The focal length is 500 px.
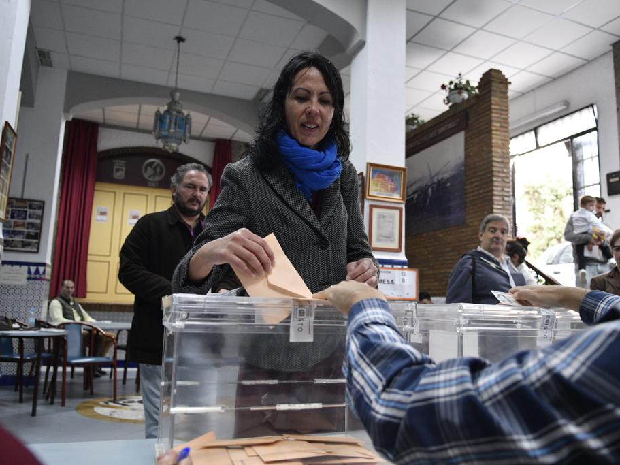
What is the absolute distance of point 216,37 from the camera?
244 inches

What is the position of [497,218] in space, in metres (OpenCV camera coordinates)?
(1.49, -0.11, 3.99)

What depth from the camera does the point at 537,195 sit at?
10.2 meters

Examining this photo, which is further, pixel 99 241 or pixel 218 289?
pixel 99 241

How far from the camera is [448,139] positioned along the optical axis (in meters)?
8.04

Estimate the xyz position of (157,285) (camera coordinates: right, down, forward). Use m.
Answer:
(-0.73, 0.26, 2.43)

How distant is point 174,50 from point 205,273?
618 cm

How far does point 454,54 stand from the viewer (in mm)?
7022

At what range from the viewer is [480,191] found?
7170mm

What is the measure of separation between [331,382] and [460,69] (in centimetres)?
743

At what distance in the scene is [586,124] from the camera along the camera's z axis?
26.0 feet

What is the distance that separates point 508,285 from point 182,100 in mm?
5840

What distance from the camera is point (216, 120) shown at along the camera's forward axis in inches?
356

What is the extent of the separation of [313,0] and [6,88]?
8.83 ft

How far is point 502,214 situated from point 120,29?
540 centimetres

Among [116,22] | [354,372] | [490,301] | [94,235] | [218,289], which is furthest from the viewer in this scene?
[94,235]

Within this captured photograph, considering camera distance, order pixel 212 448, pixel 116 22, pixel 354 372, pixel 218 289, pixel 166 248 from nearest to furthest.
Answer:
pixel 354 372
pixel 212 448
pixel 218 289
pixel 166 248
pixel 116 22

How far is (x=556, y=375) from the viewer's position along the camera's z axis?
414mm

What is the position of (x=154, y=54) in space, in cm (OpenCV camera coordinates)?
(-204, -234, 662)

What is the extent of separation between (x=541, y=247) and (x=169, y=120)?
28.0ft

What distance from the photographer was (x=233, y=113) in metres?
8.04

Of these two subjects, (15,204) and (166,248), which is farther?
(15,204)
